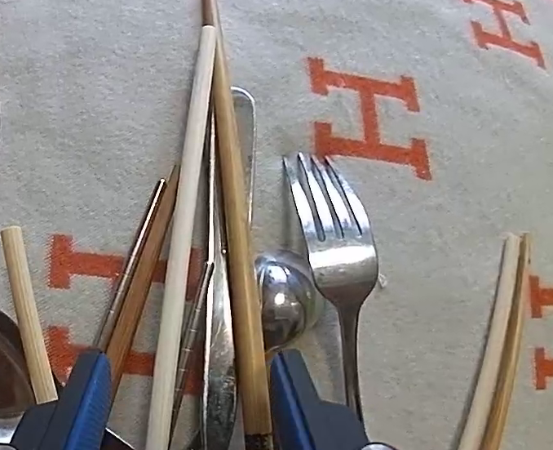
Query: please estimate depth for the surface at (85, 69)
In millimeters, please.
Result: 160mm
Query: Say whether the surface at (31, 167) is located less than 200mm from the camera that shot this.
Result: yes
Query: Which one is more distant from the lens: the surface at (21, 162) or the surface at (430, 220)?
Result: the surface at (430, 220)
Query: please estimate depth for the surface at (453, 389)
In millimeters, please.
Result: 161mm
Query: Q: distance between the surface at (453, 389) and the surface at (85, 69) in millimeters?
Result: 170mm
